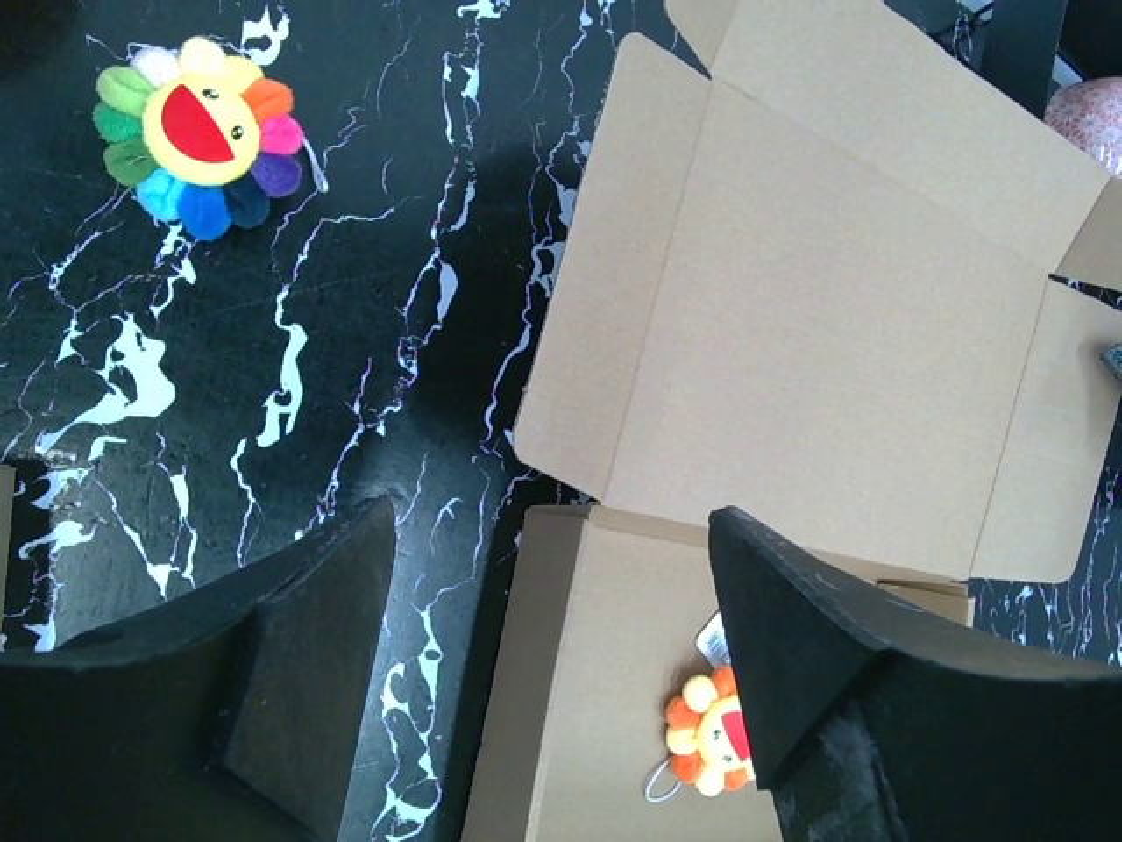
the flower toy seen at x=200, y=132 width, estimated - 6.9cm.
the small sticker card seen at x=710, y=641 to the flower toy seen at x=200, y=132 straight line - 33.7cm.
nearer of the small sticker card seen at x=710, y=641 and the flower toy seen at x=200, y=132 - The flower toy.
